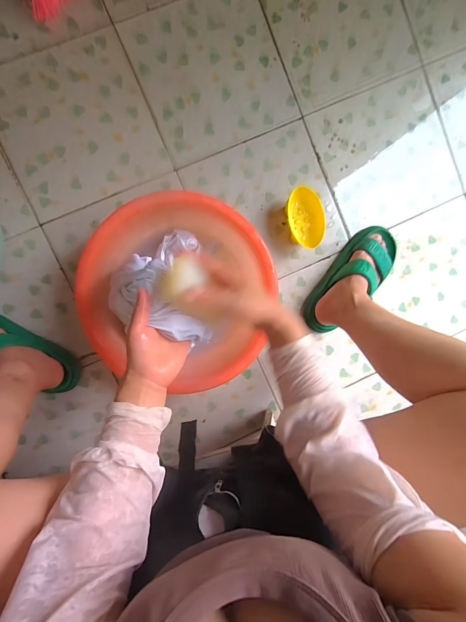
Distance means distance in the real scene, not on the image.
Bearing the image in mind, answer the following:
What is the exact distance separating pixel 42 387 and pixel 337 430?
0.532 metres

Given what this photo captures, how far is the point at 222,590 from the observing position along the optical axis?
0.226 m

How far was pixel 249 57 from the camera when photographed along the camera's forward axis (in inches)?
25.83

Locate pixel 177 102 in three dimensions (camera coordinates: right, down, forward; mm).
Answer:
(-116, -434, 648)

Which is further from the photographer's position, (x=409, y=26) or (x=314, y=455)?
(x=409, y=26)

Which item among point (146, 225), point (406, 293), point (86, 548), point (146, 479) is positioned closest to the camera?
point (86, 548)

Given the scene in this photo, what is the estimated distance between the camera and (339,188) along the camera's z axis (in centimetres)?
70.0

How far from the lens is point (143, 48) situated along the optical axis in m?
0.631

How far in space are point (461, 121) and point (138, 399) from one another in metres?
0.907

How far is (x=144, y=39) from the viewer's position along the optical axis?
24.79 inches

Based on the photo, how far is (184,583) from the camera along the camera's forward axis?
232 millimetres

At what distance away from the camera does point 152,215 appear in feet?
1.855

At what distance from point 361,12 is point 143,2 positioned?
46.4 centimetres

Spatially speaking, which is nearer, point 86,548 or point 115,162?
point 86,548

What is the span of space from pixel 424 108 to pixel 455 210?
9.46 inches

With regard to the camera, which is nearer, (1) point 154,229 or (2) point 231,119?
(1) point 154,229

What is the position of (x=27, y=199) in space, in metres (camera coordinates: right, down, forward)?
(-0.418, -0.226, 0.632)

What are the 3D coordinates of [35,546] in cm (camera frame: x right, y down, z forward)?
(-18.0, 21.5, 28.4)

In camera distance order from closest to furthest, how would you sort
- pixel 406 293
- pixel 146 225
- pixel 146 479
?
pixel 146 479 < pixel 146 225 < pixel 406 293

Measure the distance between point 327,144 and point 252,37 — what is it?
26.9cm

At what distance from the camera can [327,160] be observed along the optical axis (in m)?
0.690

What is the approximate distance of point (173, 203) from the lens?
551mm

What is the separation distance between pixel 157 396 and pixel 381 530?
25.9cm
